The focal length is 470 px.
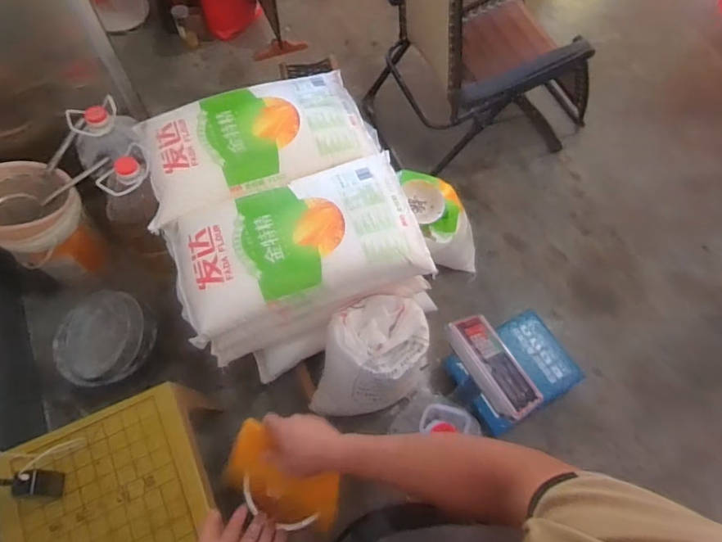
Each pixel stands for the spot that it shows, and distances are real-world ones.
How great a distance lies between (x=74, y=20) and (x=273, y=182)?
2.976ft

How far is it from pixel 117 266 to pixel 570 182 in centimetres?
206.2

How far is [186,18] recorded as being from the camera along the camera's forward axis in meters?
2.499

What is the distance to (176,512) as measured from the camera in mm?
1146

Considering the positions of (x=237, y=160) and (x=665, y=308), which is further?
(x=665, y=308)

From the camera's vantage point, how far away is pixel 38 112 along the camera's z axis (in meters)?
1.725

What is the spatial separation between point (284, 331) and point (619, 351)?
126.3 centimetres

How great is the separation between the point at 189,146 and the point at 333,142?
1.530 ft

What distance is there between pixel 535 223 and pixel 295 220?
1.133 m

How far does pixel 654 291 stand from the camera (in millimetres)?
1928

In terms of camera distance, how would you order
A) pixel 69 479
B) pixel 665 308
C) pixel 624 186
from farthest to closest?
pixel 624 186 → pixel 665 308 → pixel 69 479

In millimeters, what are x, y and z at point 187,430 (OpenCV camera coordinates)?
(-451, 413, 1218)

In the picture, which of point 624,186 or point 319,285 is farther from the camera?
point 624,186

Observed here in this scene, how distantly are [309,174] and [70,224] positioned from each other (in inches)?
36.78

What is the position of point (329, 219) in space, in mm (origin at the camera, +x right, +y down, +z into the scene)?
(-95, -157, 1421)

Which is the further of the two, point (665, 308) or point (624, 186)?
point (624, 186)

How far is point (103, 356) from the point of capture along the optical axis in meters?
1.642

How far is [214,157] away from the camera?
150.1 cm

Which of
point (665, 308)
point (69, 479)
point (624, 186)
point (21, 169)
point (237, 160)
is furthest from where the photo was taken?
point (624, 186)

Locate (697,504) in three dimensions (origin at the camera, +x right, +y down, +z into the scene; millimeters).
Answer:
(1127, 782, 1572)

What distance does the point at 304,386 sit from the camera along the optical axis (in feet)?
5.608

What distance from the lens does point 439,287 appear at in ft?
6.390

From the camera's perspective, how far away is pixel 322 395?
1606 mm
